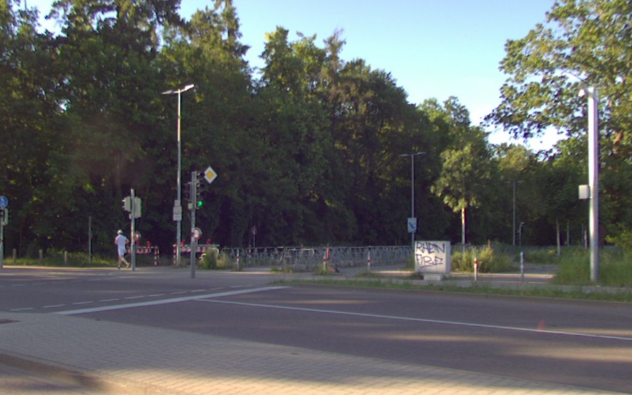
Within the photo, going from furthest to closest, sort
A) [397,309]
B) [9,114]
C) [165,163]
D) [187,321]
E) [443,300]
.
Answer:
[165,163], [9,114], [443,300], [397,309], [187,321]

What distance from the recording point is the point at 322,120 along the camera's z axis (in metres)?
54.3

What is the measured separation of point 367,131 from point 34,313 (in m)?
59.8

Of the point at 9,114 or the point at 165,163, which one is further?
the point at 165,163

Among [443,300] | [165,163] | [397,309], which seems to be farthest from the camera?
[165,163]

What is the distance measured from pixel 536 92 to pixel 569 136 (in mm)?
5571

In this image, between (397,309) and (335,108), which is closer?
(397,309)

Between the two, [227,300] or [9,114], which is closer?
[227,300]

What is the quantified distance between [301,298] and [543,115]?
53.8 m

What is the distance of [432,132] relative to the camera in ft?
237

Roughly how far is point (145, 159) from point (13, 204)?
886 centimetres

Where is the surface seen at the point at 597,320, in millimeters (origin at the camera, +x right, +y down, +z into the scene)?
(4705, 2028, 10975)

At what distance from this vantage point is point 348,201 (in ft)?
228

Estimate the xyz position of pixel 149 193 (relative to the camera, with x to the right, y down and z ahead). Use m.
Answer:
(-11.34, -0.25, 41.35)

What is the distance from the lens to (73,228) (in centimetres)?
3749

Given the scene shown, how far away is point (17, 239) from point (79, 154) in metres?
15.4

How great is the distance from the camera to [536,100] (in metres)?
56.7

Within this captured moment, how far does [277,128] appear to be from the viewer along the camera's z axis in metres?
46.9

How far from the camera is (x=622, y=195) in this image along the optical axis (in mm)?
59420

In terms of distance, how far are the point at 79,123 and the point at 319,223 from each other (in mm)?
30686

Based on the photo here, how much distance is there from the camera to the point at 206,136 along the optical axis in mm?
38194

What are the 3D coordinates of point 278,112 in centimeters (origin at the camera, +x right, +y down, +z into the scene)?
(-298, -638, 4825)

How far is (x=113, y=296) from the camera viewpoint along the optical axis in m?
15.5
